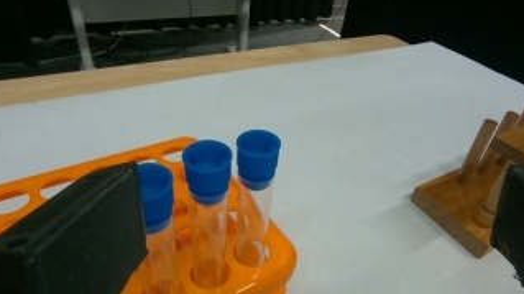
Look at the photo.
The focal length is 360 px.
Between the blue cap @ (155, 174) and the blue-capped tube @ (258, 143), the object deeper in the scene is the blue-capped tube.
